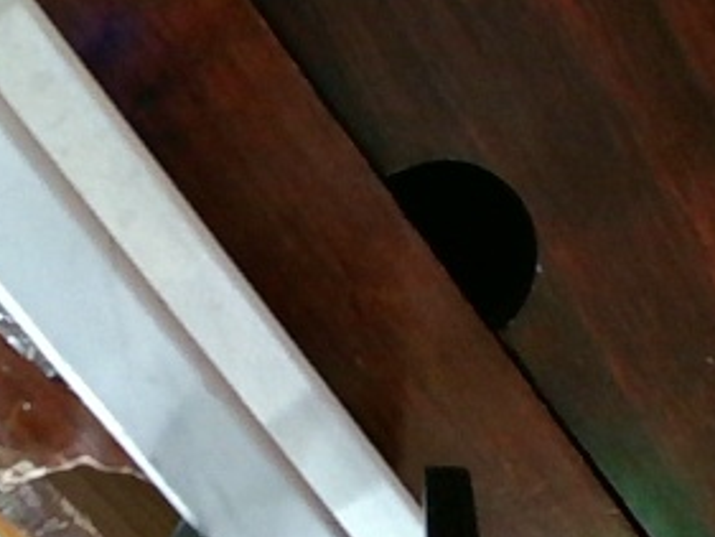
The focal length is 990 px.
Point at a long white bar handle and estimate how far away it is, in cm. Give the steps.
Location: (57, 245)
Endpoints: (43, 353), (203, 223)
Size in pixels = √((203 - 43)² + (353 - 223)²) = 206 px
Physical size ≈ 2.7 cm
Distance = focal length · physical size / size in pixels = 990 · 2.7 / 206 = 13.0 cm
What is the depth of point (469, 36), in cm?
19.1
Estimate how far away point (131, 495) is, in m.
0.179
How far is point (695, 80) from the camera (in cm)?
20.7
